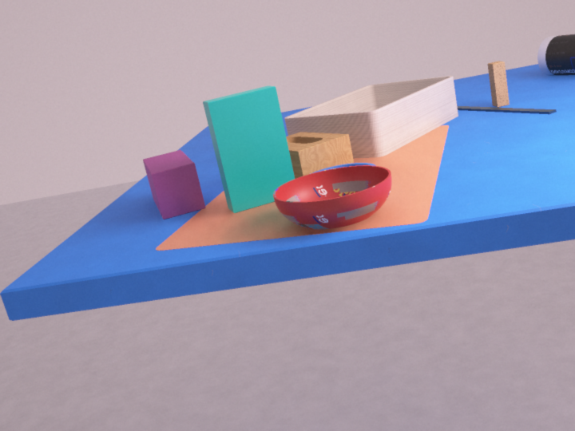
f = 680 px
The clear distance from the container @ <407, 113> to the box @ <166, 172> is 0.138 m.
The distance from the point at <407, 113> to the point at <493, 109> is 0.150 m.
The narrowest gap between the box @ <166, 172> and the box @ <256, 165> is 0.033 m.
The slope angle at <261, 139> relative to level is 90°.
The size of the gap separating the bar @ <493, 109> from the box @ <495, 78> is 0.010 m.
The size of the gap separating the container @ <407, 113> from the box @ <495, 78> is 0.054 m.
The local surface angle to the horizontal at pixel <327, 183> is 69°.
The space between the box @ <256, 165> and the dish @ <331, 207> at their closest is 0.050 m.
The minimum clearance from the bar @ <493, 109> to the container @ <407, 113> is 0.025 m.
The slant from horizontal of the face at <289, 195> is 73°.
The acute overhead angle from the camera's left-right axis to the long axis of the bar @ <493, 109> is 63°.
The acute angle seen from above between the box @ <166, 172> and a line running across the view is 73°.
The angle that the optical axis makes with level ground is 16°.
